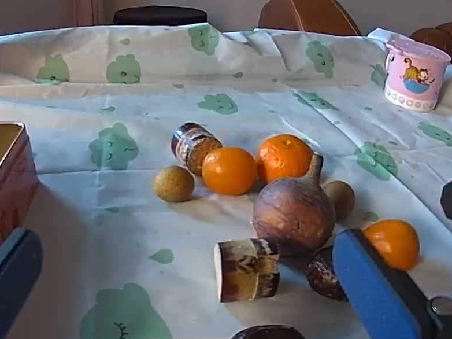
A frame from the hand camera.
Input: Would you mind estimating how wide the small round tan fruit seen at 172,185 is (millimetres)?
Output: 28 millimetres
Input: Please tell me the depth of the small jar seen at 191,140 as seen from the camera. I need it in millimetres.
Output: 264 millimetres
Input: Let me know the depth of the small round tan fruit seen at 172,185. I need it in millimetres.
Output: 236 millimetres
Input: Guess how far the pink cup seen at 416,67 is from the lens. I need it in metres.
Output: 0.403 metres
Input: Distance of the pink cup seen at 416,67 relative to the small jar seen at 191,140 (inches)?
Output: 13.8 inches
